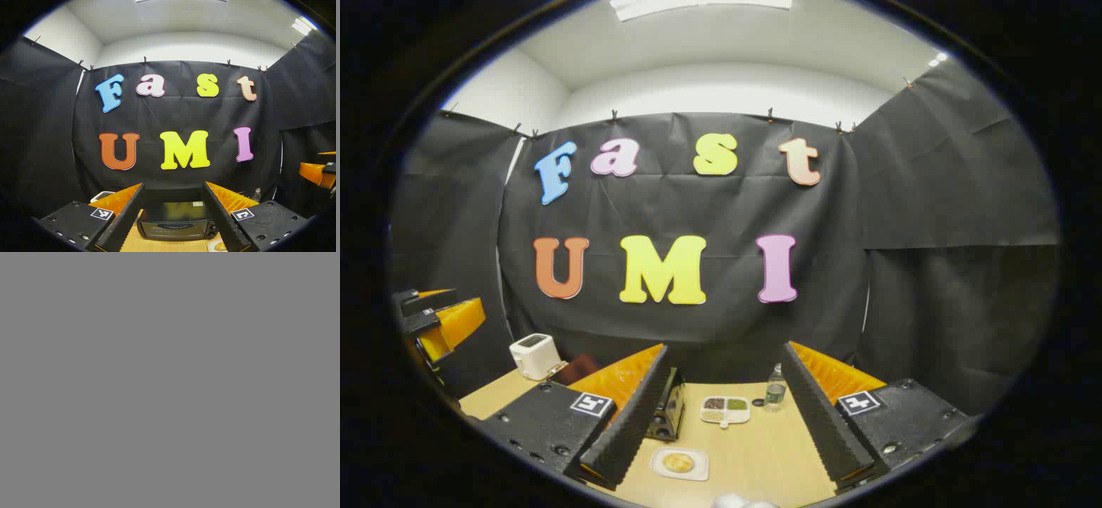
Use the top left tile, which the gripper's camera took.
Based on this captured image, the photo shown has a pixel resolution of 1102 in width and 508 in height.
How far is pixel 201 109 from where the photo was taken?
0.856m

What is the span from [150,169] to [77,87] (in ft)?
3.018

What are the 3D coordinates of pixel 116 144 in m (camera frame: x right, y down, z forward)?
(-0.342, 0.138, 0.779)

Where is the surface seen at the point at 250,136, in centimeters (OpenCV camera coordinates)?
(59.6, 8.3, 76.9)

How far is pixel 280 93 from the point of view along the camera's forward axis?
2.136 feet

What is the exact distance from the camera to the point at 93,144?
759 millimetres

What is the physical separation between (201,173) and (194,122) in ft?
1.291

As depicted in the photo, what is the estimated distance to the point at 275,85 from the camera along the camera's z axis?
2.273ft

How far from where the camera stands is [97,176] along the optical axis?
2.336 feet

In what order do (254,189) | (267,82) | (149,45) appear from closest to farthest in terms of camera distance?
1. (254,189)
2. (267,82)
3. (149,45)

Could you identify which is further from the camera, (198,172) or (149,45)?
(149,45)

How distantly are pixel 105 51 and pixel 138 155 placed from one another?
56.43 inches

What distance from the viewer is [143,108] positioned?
0.858 metres

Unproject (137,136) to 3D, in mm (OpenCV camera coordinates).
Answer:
(-203, 76, 796)

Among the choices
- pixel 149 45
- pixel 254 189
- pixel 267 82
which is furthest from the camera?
pixel 149 45

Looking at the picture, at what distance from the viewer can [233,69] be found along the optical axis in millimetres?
918

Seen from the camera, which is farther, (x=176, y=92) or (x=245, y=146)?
(x=176, y=92)

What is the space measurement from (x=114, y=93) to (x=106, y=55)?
758 millimetres

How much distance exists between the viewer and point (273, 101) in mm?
756

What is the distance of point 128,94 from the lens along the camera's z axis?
882 mm

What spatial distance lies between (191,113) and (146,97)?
1.127 ft

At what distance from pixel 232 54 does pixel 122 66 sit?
1096 millimetres
